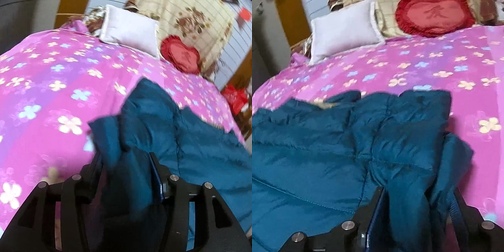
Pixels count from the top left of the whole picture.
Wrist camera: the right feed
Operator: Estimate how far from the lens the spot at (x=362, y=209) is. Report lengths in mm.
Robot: 88
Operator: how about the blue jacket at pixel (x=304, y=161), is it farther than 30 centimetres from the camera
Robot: no
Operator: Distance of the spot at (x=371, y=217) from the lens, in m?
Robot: 0.080
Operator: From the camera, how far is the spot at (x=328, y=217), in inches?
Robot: 5.4
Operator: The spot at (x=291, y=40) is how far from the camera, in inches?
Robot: 54.4
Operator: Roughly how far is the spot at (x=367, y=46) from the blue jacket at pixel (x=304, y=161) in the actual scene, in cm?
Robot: 77.9
